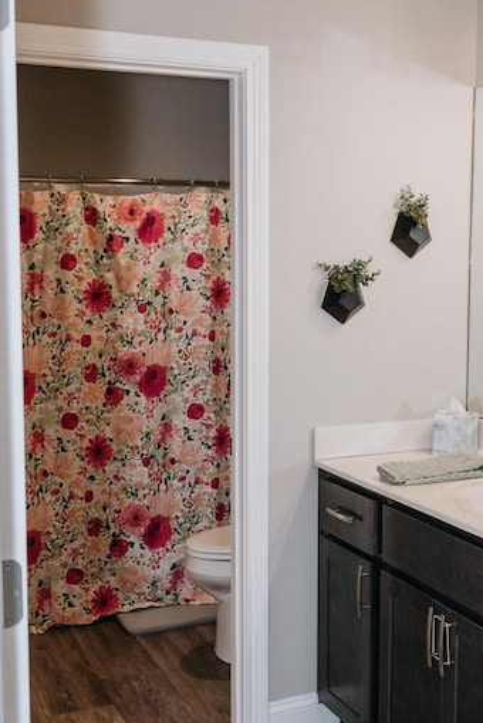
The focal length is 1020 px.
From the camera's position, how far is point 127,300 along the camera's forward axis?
171 inches

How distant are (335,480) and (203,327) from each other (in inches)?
58.4

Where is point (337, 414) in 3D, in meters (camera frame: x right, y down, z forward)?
(0.31, 0.17, 3.27)

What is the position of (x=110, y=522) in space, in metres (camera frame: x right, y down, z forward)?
(-0.56, 0.69, 4.39)

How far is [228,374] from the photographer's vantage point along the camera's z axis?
459 centimetres

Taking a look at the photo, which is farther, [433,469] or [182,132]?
[182,132]

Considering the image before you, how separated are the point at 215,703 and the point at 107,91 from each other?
2578 mm

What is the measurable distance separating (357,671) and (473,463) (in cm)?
71

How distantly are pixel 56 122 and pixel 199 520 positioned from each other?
1.83 metres

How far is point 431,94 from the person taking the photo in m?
3.30

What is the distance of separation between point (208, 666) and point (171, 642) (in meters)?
0.31

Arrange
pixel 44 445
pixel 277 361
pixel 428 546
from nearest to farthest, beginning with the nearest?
pixel 428 546, pixel 277 361, pixel 44 445

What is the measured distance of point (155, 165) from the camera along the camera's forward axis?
4.55 m

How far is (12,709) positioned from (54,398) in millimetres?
3052

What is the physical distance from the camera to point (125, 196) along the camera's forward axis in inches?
169

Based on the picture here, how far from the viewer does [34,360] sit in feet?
13.8

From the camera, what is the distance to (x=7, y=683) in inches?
49.6

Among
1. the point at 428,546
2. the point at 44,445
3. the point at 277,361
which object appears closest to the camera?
the point at 428,546

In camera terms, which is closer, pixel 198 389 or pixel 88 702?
pixel 88 702

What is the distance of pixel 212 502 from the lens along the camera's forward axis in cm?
455

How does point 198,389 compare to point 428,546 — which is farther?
point 198,389

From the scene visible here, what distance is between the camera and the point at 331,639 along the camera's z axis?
3213mm

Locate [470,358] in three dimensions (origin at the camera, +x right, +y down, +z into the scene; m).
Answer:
(0.77, -0.01, 3.44)
